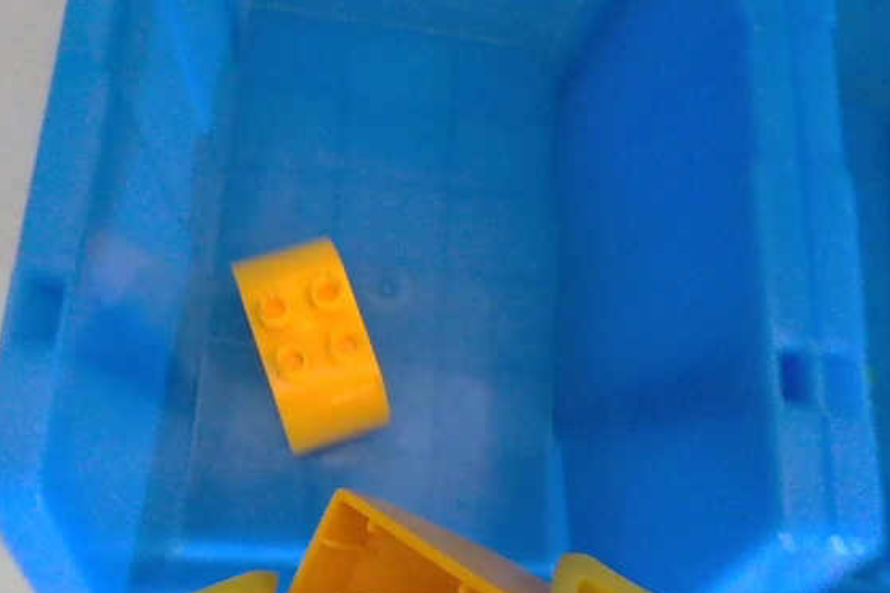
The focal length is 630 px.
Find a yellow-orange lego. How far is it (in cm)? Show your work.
Pixel: (301, 306)
Edge pixels: (283, 251), (344, 438)
Span in pixels = √((344 - 283)² + (438 - 251)²) = 197 px
True span ≈ 6.0 cm
Depth = focal length × true span / span in pixels = 630 × 6.0 / 197 = 19.2 cm
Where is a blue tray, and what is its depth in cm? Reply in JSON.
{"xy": [581, 194], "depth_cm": 22.2}
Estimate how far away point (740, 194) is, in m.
0.137
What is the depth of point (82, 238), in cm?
11.2
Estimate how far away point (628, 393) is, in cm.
17.7
